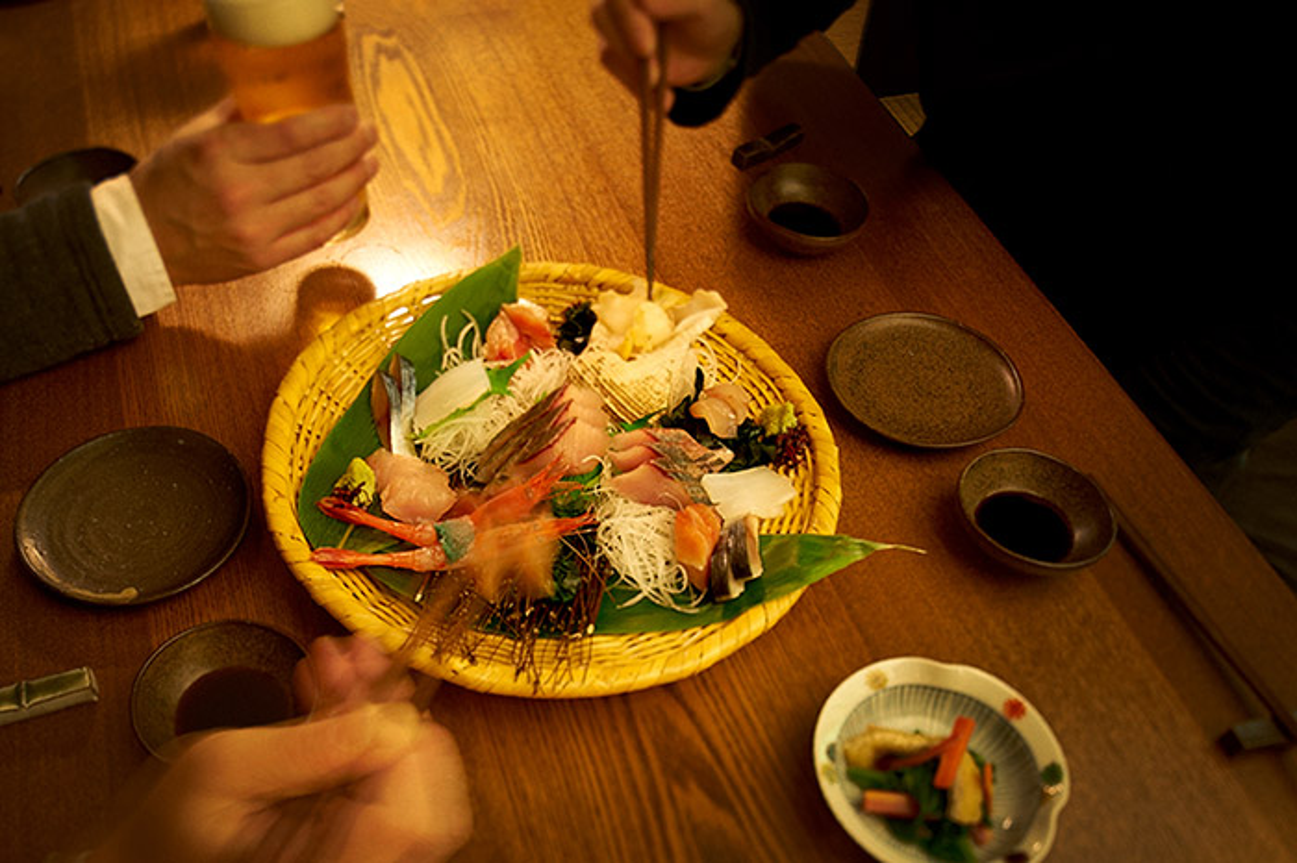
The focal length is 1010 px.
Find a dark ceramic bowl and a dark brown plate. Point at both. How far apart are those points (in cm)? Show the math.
Dark ceramic bowl: pixel (214, 682), depth ≈ 53.6 cm
Dark brown plate: pixel (134, 515), depth ≈ 60.1 cm
Gap across the image ≈ 11.2 cm
Depth gap = 60.1 − 53.6 = 6.5 cm
Distance = √(gap across the image² + depth gap²) = √(11.2² + 6.5²) = 12.9 cm
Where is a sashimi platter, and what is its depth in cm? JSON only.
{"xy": [553, 478], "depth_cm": 64.6}
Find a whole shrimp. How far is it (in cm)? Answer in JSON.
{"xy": [464, 537], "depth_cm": 59.2}
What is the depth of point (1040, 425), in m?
0.720
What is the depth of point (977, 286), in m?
0.810
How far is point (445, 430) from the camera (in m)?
0.683
